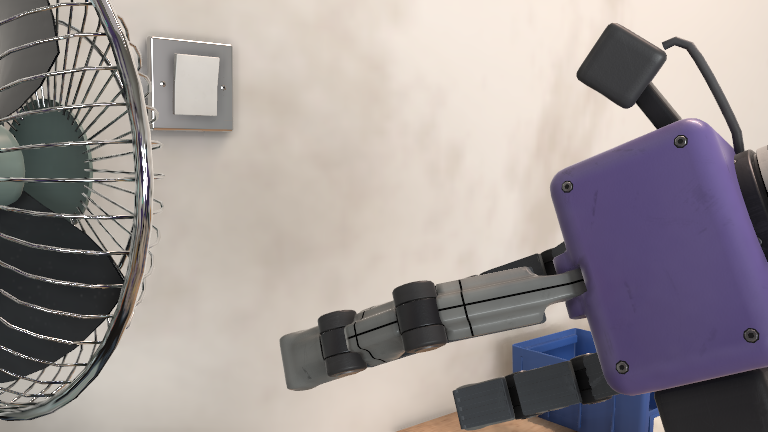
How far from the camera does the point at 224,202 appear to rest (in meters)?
0.741

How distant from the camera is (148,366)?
703 mm

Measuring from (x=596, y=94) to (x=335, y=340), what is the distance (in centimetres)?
98.5

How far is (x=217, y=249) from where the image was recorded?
74.0cm

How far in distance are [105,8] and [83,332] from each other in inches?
6.16

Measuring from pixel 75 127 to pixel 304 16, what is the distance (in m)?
0.417

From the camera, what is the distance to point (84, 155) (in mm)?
409

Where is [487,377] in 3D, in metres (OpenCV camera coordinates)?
(0.147, 0.229, 1.037)

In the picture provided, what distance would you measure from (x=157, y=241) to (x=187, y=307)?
0.394 meters

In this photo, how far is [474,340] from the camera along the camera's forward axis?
1.012 m

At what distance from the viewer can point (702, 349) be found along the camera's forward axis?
21.8cm

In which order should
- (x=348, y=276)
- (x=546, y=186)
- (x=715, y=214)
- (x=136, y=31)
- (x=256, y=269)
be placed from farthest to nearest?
(x=546, y=186) → (x=348, y=276) → (x=256, y=269) → (x=136, y=31) → (x=715, y=214)

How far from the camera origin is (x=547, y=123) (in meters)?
1.077

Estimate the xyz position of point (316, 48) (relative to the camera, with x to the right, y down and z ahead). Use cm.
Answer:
(-7.4, -18.3, 79.8)

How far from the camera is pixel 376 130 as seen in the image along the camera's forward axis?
2.833ft

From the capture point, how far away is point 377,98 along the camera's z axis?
86.0cm

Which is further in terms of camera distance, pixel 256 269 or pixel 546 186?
pixel 546 186

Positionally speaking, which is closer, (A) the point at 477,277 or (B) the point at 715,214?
(B) the point at 715,214

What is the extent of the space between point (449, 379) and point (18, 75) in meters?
0.749

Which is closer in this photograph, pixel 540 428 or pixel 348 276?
pixel 348 276

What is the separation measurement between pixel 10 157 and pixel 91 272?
7.7 cm

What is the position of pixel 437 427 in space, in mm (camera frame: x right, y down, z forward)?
(68, 270, 936)

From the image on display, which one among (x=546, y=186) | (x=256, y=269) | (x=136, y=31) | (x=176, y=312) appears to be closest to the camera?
(x=136, y=31)
